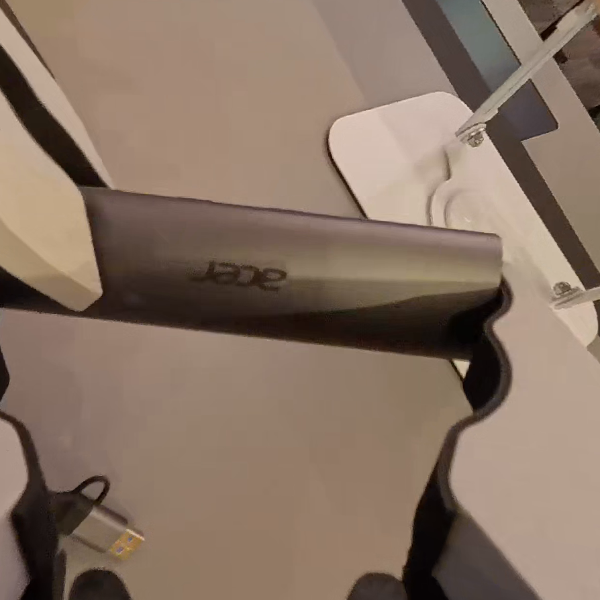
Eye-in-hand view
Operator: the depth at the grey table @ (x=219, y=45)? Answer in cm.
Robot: The camera is 35.0 centimeters from the grey table @ (x=219, y=45).
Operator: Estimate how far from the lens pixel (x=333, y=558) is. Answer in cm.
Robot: 26.9 centimeters, roughly.
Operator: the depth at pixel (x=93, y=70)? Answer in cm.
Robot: Around 29.3 centimeters.
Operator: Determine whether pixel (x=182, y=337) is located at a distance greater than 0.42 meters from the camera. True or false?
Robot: false
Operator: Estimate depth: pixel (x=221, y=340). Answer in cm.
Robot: I'd say 27.7 centimeters.
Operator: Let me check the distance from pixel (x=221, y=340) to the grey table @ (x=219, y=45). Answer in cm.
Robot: ~20.2 centimeters
